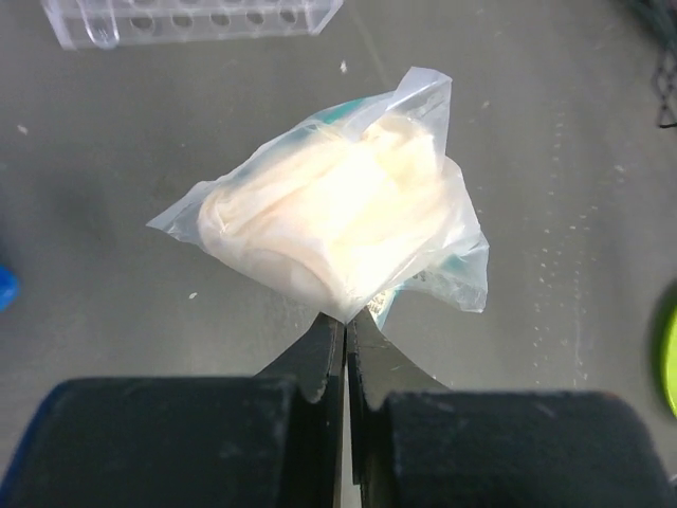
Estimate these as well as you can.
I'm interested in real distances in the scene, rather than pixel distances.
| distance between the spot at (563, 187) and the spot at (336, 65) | 21 centimeters |
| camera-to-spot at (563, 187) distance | 33 centimeters |
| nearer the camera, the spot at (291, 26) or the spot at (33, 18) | The spot at (33, 18) |
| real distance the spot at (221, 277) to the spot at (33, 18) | 15 centimeters |
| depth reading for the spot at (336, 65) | 25 centimeters |
